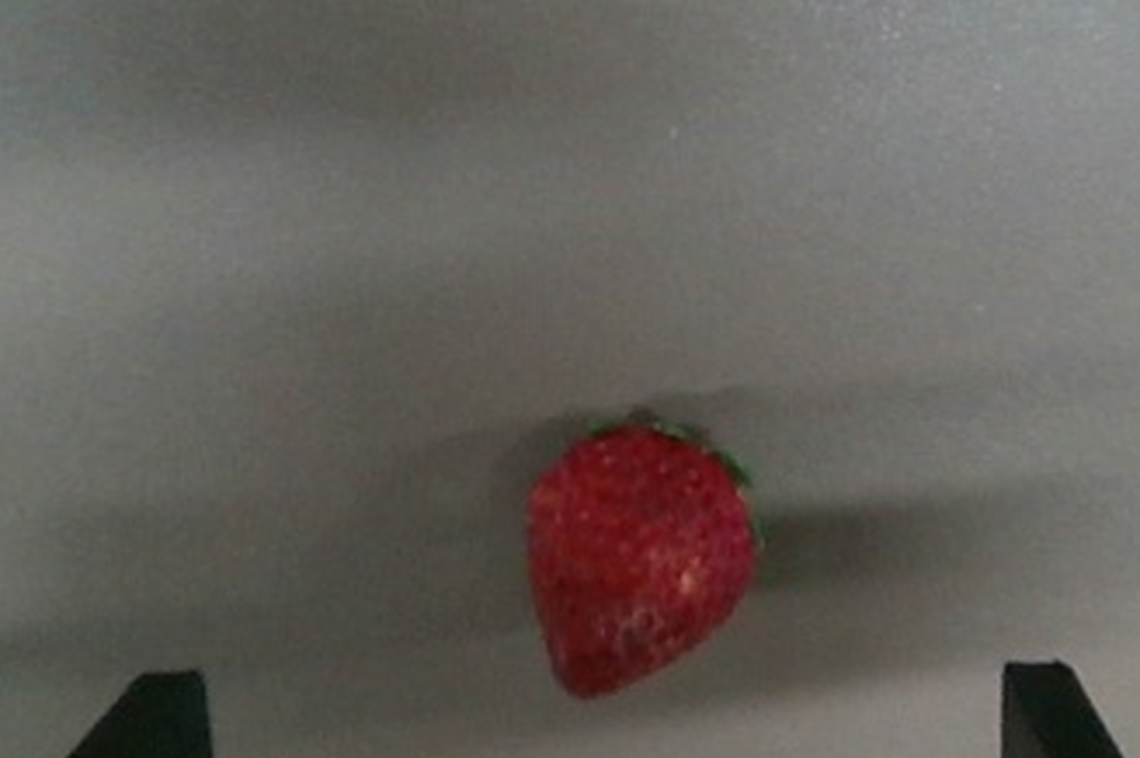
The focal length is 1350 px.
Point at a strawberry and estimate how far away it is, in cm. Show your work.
Location: (637, 523)
Edges: (610, 425), (671, 657)
Apparent span = sqrt((671 - 610)**2 + (657 - 425)**2) = 240 px
Physical span ~ 3.1 cm
Depth = focal length * physical span / apparent span = 1350 * 3.1 / 240 = 17.4 cm
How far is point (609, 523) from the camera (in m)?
0.173
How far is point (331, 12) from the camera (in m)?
0.176
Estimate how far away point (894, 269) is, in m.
0.188
